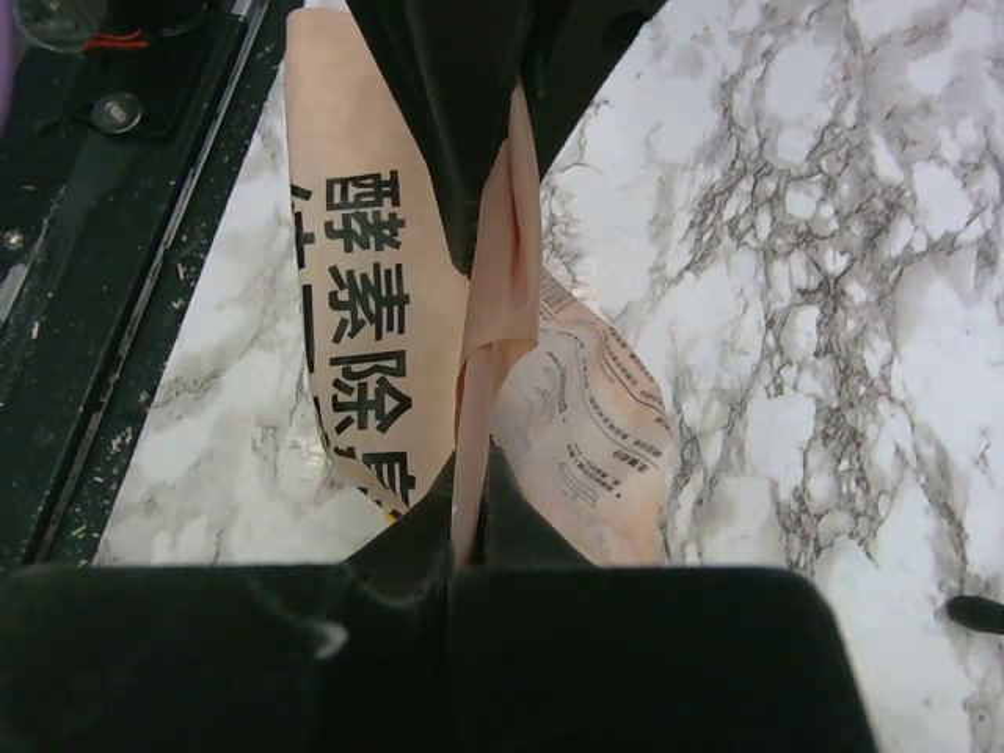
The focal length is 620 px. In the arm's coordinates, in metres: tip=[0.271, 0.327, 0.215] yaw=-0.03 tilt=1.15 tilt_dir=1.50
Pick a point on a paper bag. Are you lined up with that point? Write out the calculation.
Paper bag: pixel (430, 360)
Spot straight below the gripper: (466, 516)
Offset right in the image ≈ -0.013 m
Offset up in the image ≈ 0.030 m
Image right, in the arm's axes = (cos(yaw), sin(yaw)) = (cos(-0.03), sin(-0.03)) = (1.000, -0.030)
Image up, in the arm's axes = (-sin(yaw), cos(yaw)) = (0.030, 1.000)
Move = offset right * image right + offset up * image up = -0.013 * (1.000, -0.030) + 0.030 * (0.030, 1.000) = (-0.012, 0.030) m
Goal = tip + move = (0.271, 0.327) + (-0.012, 0.030) = (0.259, 0.357) m
Distance to move = sqrt((-0.012)^2 + 0.030^2) = 0.032 m
Lined up (within 0.02 m)? 0.032 >= 0.02, so no
